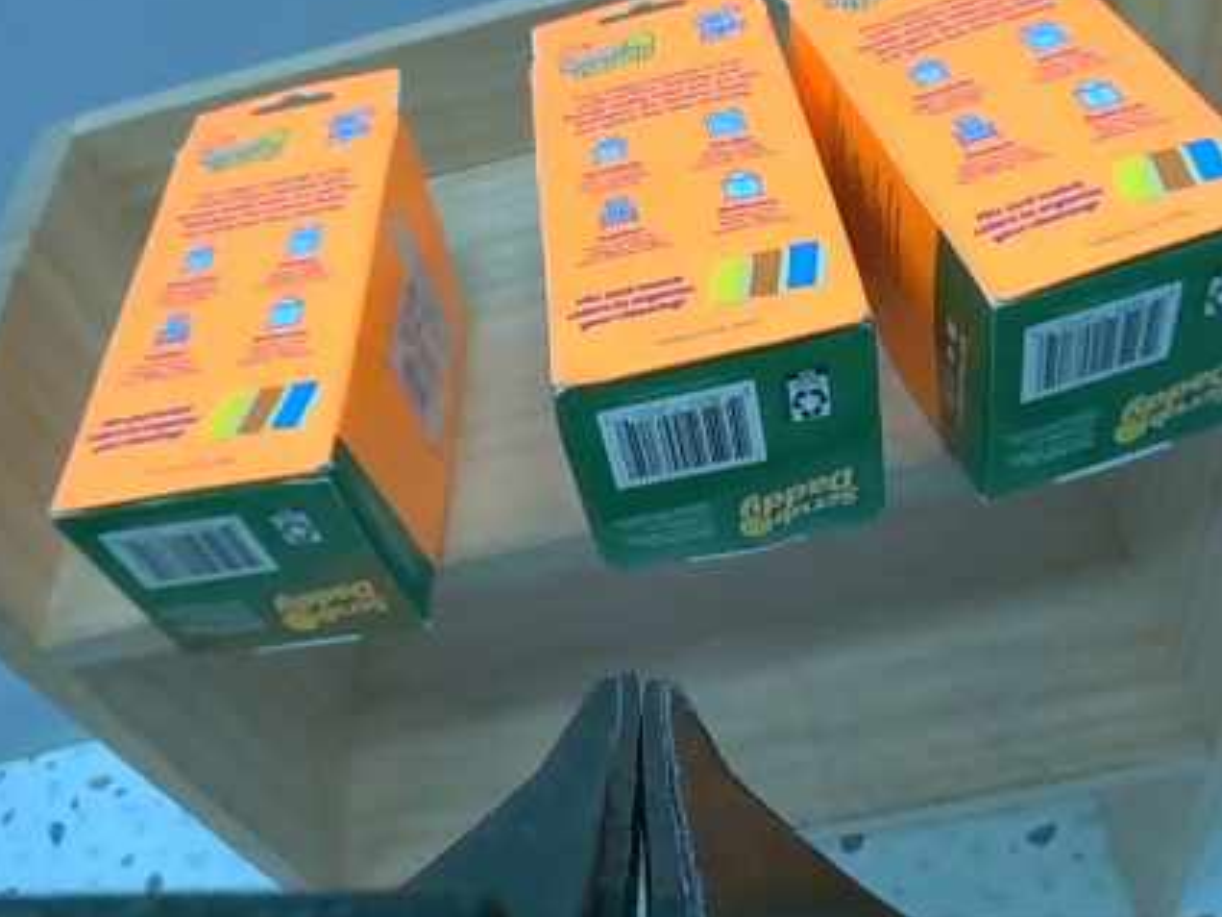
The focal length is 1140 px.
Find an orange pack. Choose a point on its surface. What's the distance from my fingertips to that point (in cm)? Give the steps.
Where the fingertips would meet: pixel (640, 708), depth ≈ 14.9 cm
Orange pack: pixel (255, 483), depth ≈ 25.0 cm
Forward = object depth - fingertip depth = 25.0 - 14.9 = 10.1 cm
Right of the fingertips ≈ -8.6 cm
Down from the fingertips ≈ -3.7 cm
Distance = √(forward² + right² + down²) = √(10.1² + (-8.6)² + (-3.7)²) = 13.8 cm
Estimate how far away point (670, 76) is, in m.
0.307
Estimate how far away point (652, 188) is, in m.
0.277
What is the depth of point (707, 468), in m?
0.262
